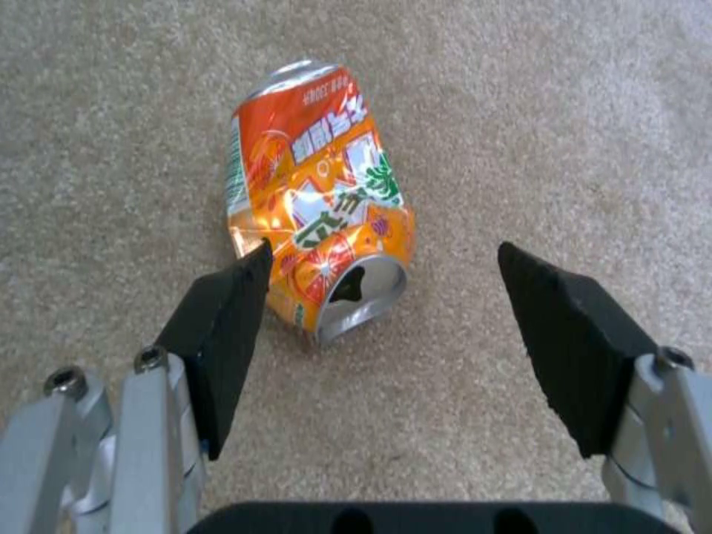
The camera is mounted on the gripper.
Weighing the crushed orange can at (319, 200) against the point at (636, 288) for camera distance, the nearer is the crushed orange can at (319, 200).
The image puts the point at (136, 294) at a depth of 18.2 cm.
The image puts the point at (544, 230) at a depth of 24.6 cm.
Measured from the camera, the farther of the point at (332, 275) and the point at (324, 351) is the point at (324, 351).
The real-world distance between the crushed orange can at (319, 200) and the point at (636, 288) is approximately 23.0 cm.
